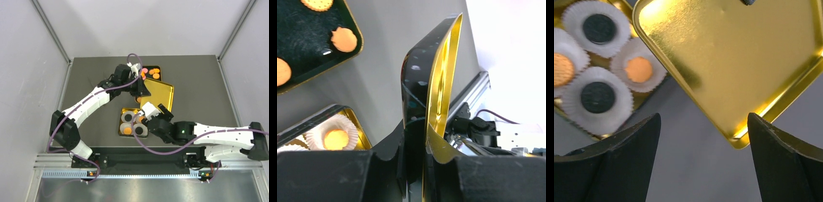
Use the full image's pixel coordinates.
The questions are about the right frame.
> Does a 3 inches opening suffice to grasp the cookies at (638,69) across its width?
yes
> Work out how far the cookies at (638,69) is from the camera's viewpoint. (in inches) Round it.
12
